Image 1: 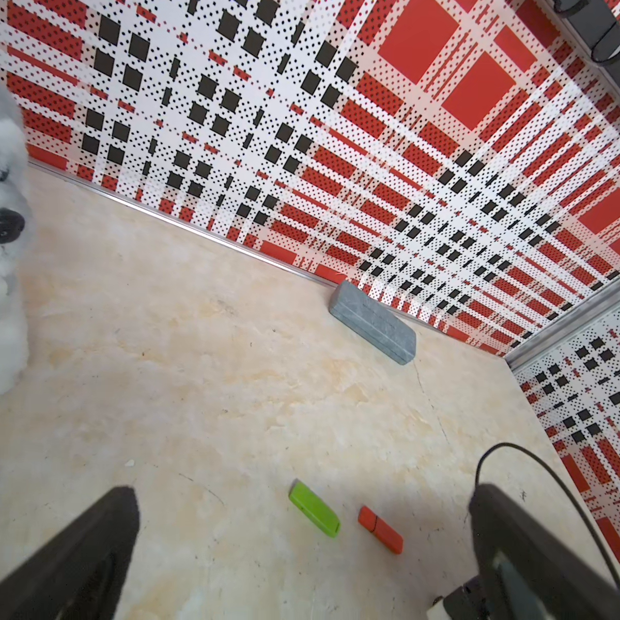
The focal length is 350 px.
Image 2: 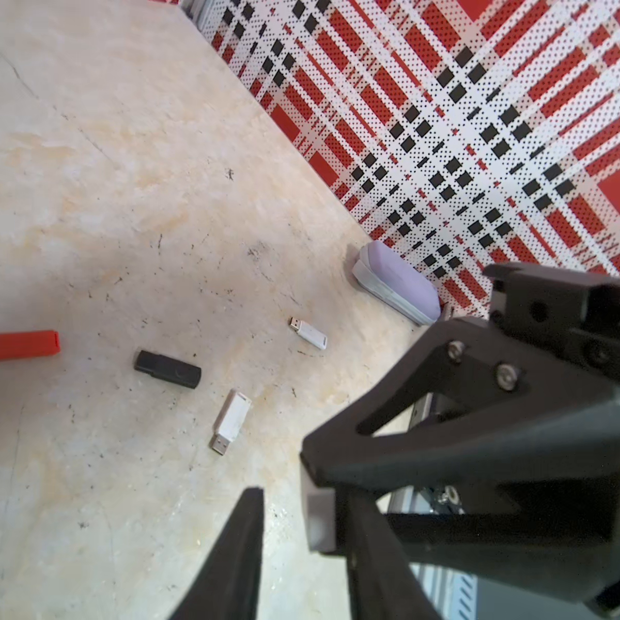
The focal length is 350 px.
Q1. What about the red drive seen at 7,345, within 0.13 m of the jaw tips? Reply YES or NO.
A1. NO

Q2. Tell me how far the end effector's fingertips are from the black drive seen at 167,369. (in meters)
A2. The fingertips are 0.230 m from the black drive seen at 167,369.

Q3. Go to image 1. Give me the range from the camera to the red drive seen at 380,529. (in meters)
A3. 0.372 m from the camera.

